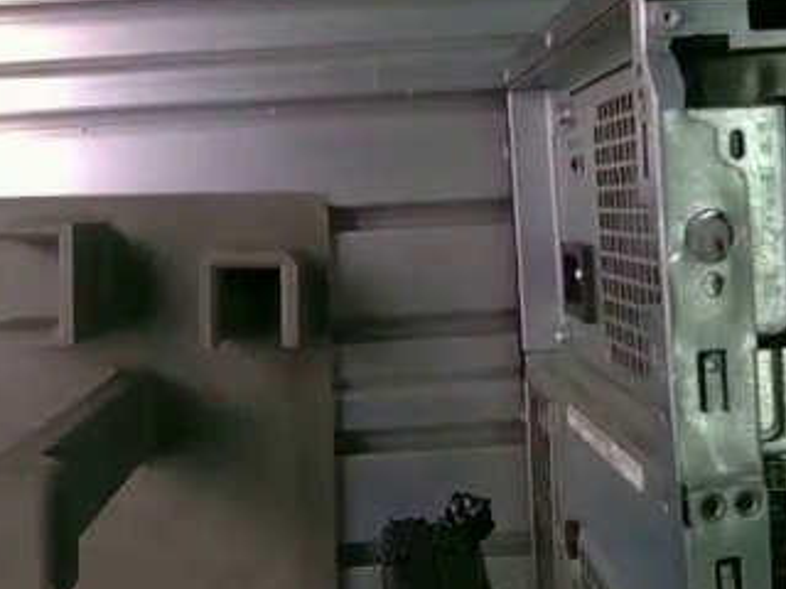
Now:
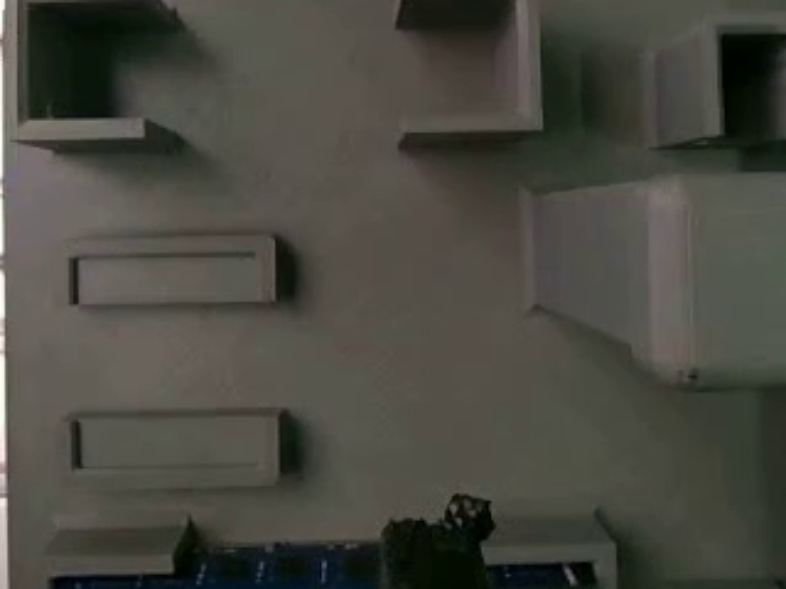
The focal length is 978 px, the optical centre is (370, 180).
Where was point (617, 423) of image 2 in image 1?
[186, 552]
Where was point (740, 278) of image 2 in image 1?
out of view
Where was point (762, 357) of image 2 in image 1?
out of view
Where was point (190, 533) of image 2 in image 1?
out of view
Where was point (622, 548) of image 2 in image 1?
out of view
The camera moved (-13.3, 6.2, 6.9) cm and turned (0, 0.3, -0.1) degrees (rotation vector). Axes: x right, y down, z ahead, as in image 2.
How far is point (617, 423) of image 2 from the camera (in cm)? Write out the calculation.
Same point in image 1: (186, 552)
Lens distortion: small
Corrected for the turn = (186, 552) rotated by (0, -0.3, 0.1) degrees = (180, 552)
Parallax in x = 180 - 617 = -437 px
Pixels from centre = 180 - 370 = -190 px
Depth = (focal length * move right - pixels from centre * move ahead) / parallax = (978 * (-13.3) - (-190) * 6.9) / (-437) = (-13007.4 - (-1311)) / (-437) = -11696.4 / (-437) = 26.8 cm
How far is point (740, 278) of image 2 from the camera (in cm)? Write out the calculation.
Same point in image 1: out of view, so can't triangulate
Depth by eye ≈ 12.8 cm
